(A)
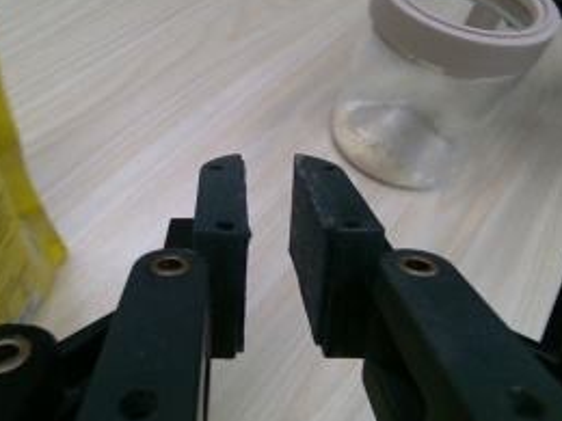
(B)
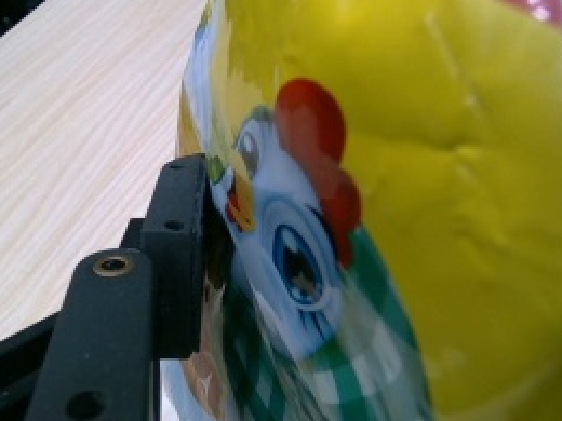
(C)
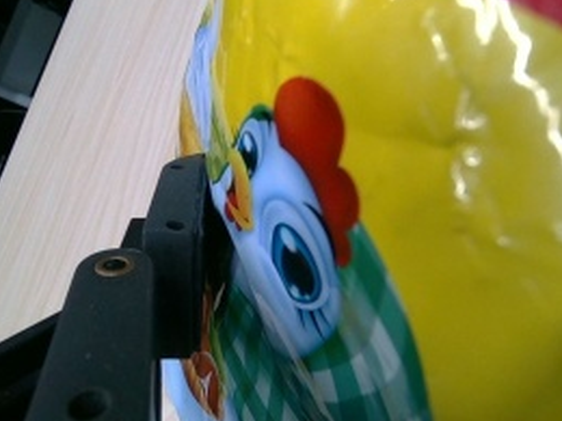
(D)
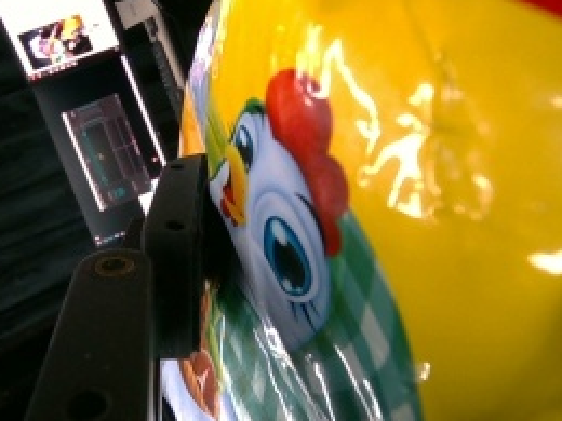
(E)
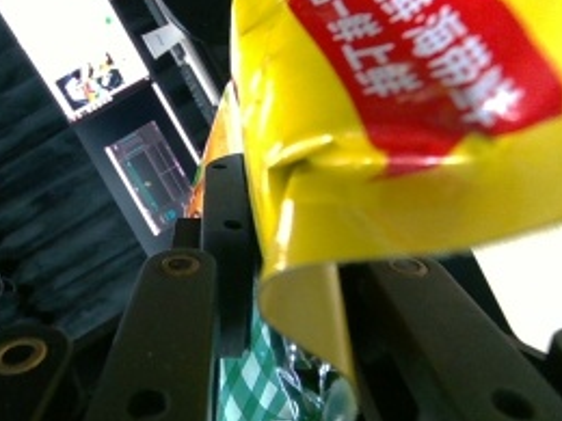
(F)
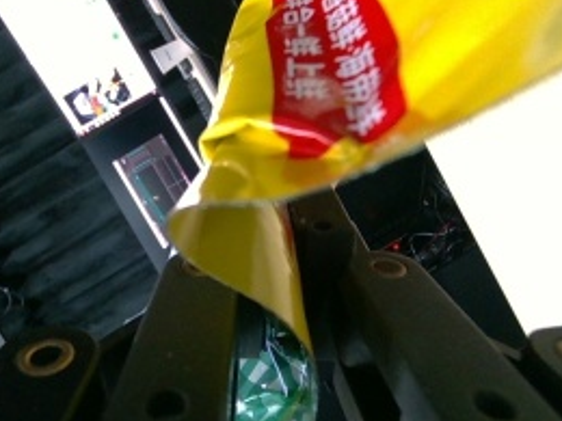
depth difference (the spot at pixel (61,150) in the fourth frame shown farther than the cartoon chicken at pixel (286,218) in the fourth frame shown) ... 63.7 in
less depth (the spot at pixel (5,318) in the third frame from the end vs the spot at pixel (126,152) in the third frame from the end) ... the spot at pixel (126,152) in the third frame from the end
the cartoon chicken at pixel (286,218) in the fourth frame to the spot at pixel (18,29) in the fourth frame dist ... 74.1 in
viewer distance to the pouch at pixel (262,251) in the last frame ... 3.0 in
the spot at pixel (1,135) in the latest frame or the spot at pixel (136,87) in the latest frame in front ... the spot at pixel (136,87) in the latest frame
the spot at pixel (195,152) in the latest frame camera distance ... 70.5 in
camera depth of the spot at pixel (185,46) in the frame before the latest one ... 56.2 in
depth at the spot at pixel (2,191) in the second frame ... 12.1 in
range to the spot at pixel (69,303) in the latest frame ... 89.3 in
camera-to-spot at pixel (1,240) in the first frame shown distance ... 5.3 in
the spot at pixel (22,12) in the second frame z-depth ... 39.8 in
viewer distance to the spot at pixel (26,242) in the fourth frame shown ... 84.1 in
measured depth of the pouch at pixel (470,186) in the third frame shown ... 2.0 in
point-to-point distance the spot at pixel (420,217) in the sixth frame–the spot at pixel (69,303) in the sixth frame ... 67.4 in
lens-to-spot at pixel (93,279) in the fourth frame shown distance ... 2.9 in
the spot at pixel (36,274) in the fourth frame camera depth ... 85.4 in
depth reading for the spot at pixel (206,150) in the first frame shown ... 10.3 in
